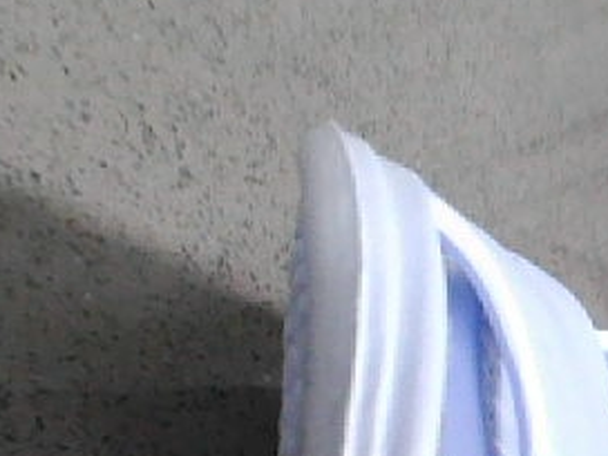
1. distance camera the spot at <580, 110>
A: 108.7 inches
B: 38.5 inches
C: 22.9 inches
D: 64.7 inches
C
2. How far from the spot at <70, 327> is the spot at <459, 19>?
A: 17.9 inches
B: 28.0 inches
C: 7.3 inches
D: 11.4 inches
D
3. For this image, determine the depth of the spot at <459, 19>.
A: 28.5 inches
B: 19.5 inches
C: 13.3 inches
B
4. Q: distance between the spot at <524, 30> and the spot at <526, 12>?
0.6 inches
5. Depth estimate for the spot at <524, 30>, please.
A: 21.8 inches
B: 13.0 inches
C: 36.5 inches
D: 61.3 inches
A
6. What is the depth value of the spot at <264, 334>?
A: 12.4 inches
B: 3.4 inches
C: 1.8 inches
D: 6.5 inches
A
